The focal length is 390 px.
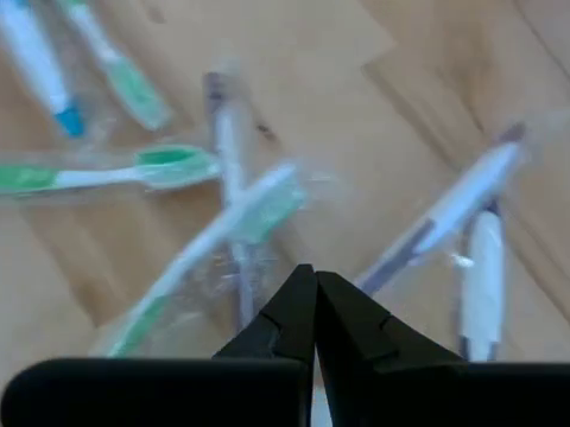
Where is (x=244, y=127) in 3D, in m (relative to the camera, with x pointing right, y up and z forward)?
(-0.018, 0.037, 0.167)

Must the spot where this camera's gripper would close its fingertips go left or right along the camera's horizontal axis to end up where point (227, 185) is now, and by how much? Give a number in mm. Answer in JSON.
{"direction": "left", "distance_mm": 31}

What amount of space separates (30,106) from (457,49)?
19.2cm

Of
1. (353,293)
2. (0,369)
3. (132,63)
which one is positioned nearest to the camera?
(353,293)

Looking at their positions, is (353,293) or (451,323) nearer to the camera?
(353,293)

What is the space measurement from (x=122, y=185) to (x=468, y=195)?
14.3cm

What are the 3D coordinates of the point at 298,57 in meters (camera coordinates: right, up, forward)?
(0.006, 0.070, 0.173)

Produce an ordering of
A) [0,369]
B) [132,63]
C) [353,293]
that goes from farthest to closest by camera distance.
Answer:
[132,63]
[0,369]
[353,293]

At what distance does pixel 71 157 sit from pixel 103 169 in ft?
0.049

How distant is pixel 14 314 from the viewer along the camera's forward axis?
0.150 meters

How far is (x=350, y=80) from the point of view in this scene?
6.78 inches

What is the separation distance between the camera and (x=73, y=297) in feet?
0.498

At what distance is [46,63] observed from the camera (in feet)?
0.531

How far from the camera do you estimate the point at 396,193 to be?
0.537 ft

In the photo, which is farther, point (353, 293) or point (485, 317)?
point (485, 317)

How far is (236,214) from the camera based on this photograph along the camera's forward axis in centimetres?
13.9

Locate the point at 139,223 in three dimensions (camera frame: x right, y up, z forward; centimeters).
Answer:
(-6.0, -0.4, 15.8)

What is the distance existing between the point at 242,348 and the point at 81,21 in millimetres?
172

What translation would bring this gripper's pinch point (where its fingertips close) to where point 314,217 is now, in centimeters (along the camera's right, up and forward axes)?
(0.3, 1.7, 5.2)

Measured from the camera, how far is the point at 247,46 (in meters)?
0.173

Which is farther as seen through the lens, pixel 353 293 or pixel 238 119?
pixel 238 119

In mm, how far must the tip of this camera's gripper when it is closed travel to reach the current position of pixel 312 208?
57

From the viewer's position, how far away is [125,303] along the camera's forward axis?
152 millimetres

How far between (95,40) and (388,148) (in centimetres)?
13.7

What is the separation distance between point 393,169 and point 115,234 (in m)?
0.119

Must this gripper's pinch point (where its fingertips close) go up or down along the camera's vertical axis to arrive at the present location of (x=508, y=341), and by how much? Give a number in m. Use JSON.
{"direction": "down", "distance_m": 0.032}

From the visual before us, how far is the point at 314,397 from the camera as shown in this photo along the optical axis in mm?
138
